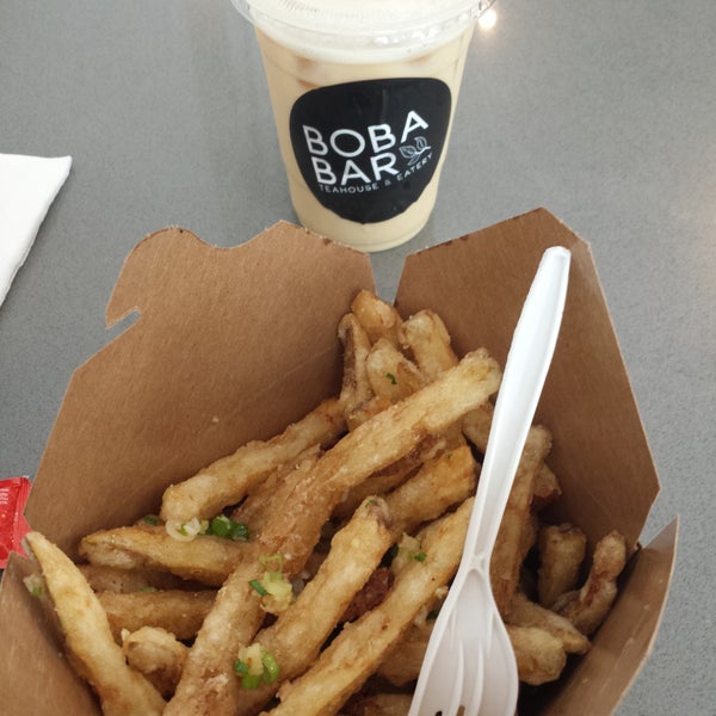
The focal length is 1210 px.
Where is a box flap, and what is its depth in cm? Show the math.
Pixel: (193, 369)
Edge pixels: (31, 522), (329, 242)
Span in the image = √((329 − 31)² + (522 − 242)²) = 409 px
Real span ≈ 13.2 cm
Depth = focal length × real span ÷ span in the image = 1210 × 13.2 ÷ 409 = 39.1 cm
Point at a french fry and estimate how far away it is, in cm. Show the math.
Pixel: (374, 452)
Edge pixels: (261, 541), (491, 359)
Span in the image = √((491 − 261)² + (541 − 359)²) = 293 px
Real span ≈ 8.8 cm
Depth = focal length × real span ÷ span in the image = 1210 × 8.8 ÷ 293 = 36.3 cm
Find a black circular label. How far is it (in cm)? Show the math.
Pixel: (370, 143)
Edge pixels: (302, 174), (450, 106)
Span in the image = √((450 − 302)² + (174 − 106)²) = 163 px
Real span ≈ 5.8 cm
Depth = focal length × real span ÷ span in the image = 1210 × 5.8 ÷ 163 = 43.1 cm
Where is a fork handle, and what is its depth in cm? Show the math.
Pixel: (518, 396)
Edge pixels: (470, 561), (561, 246)
Span in the image = √((561 − 470)² + (561 − 246)²) = 328 px
Real span ≈ 8.9 cm
Depth = focal length × real span ÷ span in the image = 1210 × 8.9 ÷ 328 = 32.8 cm
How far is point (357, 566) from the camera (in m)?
0.342
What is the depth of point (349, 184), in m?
0.448
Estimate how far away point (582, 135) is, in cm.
53.2
